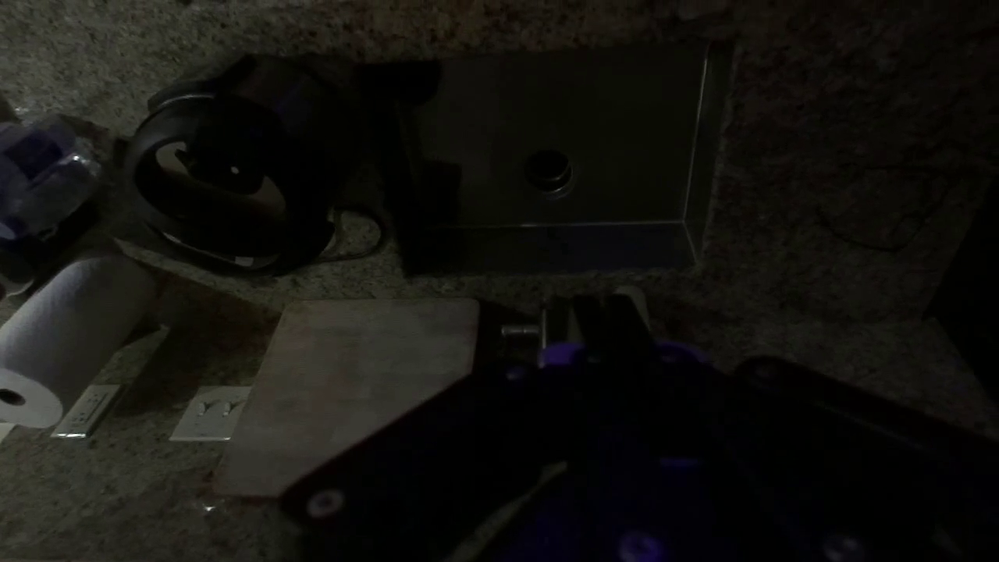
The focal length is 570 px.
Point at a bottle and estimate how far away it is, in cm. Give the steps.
Location: (47, 165)
Opposite edges: (47, 118), (47, 229)
Size in pixels = 229 - 118 = 111 px
True size ≈ 16.9 cm
Distance from the camera = focal length · true size / size in pixels = 570 · 16.9 / 111 = 86.8 cm
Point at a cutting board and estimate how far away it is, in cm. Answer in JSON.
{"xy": [365, 356], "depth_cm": 100.9}
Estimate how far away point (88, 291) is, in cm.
101.2
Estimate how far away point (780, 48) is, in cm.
73.5
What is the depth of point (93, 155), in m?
0.93
